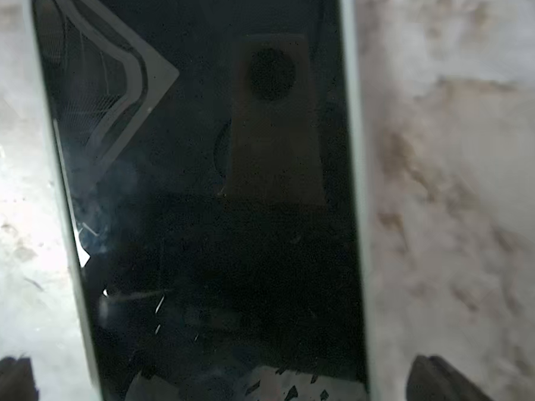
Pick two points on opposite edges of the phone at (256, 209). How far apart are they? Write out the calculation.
Actual size ≈ 7.9 cm
Edge pixels: (62, 226), (364, 200)
Size in pixels = √((364 - 62)² + (226 - 200)²) = 303 px
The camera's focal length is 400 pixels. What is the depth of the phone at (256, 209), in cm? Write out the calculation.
Depth = focal length · actual size / size in pixels = 400 · 7.9 / 303 = 10.4 cm
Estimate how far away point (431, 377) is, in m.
0.089
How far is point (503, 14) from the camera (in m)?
0.092
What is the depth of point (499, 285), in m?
0.101
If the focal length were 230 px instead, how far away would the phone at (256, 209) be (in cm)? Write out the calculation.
Depth = focal length · actual size / size in pixels = 230 · 7.9 / 303 = 6.0 cm
